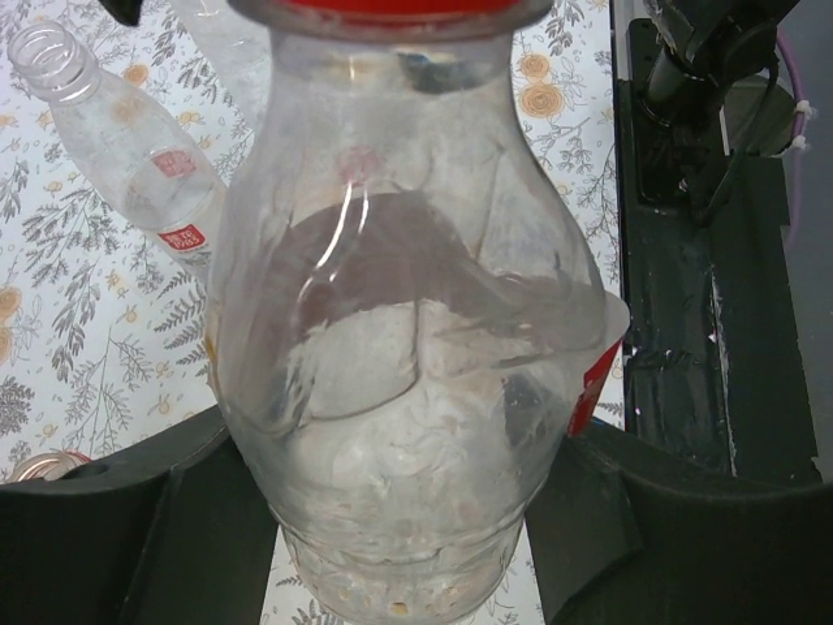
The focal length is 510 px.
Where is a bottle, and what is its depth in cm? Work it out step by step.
Pixel: (143, 163)
Edge pixels: (87, 178), (164, 108)
Size in pixels = sqrt((164 - 87)^2 + (178 - 108)^2) = 104 px
Actual size ≈ 5.8 cm
Distance from the camera = focal length * actual size / size in pixels = 510 * 5.8 / 104 = 28.4 cm
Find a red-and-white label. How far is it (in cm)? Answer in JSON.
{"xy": [175, 163], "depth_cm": 29.9}
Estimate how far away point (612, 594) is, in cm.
7.4
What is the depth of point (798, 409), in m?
0.354
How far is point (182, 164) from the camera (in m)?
0.306
